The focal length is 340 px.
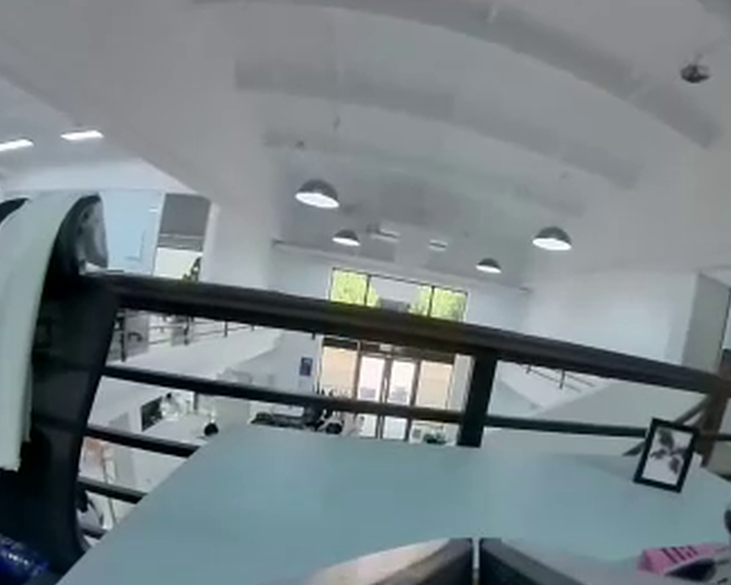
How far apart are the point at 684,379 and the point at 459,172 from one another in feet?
16.545

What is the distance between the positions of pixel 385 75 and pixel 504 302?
4.786 metres

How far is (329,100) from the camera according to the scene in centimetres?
444.1

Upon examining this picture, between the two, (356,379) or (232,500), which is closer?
(232,500)

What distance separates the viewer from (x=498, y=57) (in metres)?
3.060

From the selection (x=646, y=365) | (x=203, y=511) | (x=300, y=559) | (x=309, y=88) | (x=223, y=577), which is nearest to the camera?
(x=223, y=577)

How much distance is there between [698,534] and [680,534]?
0.134 feet

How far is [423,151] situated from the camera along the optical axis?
5.009m

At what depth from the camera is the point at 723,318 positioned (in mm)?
2899

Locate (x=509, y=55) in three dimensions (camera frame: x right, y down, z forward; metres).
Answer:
(1.254, -2.469, 2.980)

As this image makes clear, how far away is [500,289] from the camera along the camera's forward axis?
6.781 m

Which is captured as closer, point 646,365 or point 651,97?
point 646,365

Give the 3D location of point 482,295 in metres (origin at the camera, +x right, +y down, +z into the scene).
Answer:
(2.427, 0.019, 6.866)

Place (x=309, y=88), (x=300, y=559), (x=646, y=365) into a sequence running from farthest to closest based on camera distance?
(x=309, y=88) → (x=646, y=365) → (x=300, y=559)

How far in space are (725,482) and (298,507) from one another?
0.985 meters

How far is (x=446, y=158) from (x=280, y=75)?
8.296 feet

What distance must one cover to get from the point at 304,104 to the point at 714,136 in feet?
16.469

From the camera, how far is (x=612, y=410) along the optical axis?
2.033 m

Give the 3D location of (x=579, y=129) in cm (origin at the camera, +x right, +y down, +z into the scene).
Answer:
(243.1, -214.6, 352.0)

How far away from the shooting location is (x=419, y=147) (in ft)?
16.145

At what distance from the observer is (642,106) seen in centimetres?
271.2

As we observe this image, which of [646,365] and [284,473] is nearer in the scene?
[284,473]

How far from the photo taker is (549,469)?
0.560m
